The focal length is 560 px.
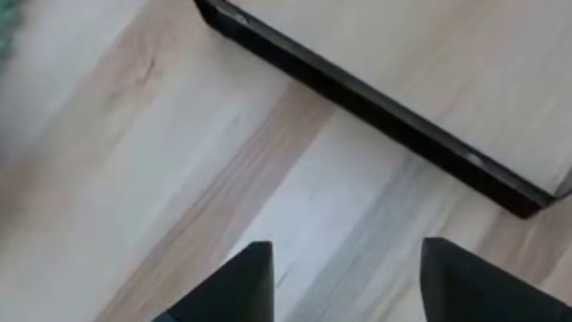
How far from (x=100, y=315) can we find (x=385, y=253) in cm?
14.9

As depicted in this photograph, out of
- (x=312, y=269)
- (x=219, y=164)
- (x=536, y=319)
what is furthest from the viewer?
(x=219, y=164)

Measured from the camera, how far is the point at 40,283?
29.7cm

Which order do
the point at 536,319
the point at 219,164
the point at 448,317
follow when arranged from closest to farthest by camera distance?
1. the point at 536,319
2. the point at 448,317
3. the point at 219,164

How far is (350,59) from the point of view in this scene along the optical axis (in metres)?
0.26

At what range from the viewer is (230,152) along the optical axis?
0.30m

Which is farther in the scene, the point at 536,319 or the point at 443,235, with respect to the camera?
the point at 443,235

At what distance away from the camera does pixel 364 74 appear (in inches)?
9.96

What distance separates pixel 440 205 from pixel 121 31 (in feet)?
0.68

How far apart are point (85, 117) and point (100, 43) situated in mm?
46

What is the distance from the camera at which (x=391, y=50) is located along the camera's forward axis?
253mm

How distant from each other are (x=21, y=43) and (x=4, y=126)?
0.05 m

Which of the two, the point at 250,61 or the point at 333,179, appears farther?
the point at 250,61

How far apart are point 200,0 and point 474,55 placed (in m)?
0.14

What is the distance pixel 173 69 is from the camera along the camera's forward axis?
0.32m

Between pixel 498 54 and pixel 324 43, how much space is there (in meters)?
0.08

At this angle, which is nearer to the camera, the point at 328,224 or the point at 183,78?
the point at 328,224

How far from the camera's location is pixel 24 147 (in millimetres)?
319

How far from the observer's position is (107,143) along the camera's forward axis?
0.31 metres

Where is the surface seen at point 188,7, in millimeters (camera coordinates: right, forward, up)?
(-57, 328, 89)

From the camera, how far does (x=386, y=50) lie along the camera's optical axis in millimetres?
253

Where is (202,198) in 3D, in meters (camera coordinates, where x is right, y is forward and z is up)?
(-0.044, 0.297, -0.020)

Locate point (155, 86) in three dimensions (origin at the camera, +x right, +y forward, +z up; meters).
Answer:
(-0.073, 0.318, 0.042)
